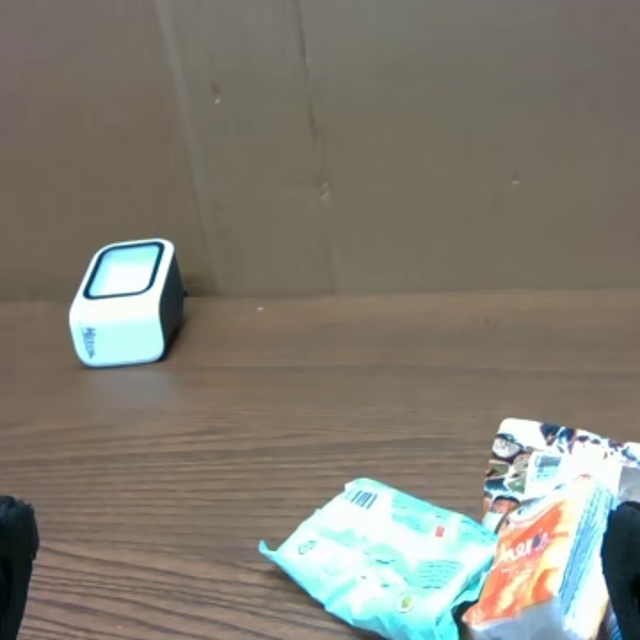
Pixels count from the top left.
claw tip to the packet near x=388, y=557 distance (millimeters): 212
